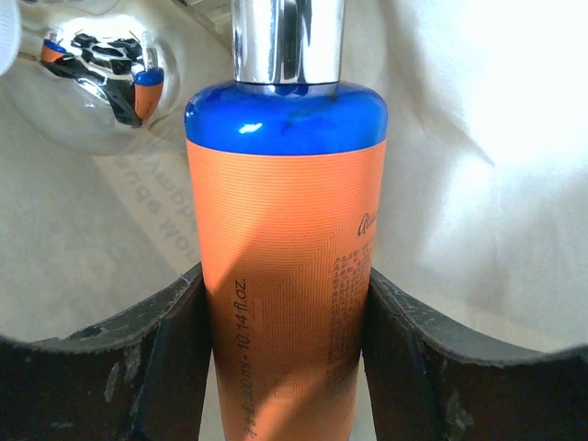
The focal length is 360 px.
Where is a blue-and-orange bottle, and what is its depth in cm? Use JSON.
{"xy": [286, 211], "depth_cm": 8.5}
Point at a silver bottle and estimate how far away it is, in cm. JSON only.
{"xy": [84, 102], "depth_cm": 12.6}
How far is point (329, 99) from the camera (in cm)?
8.3
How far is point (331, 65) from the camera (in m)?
0.087
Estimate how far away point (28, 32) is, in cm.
10.4
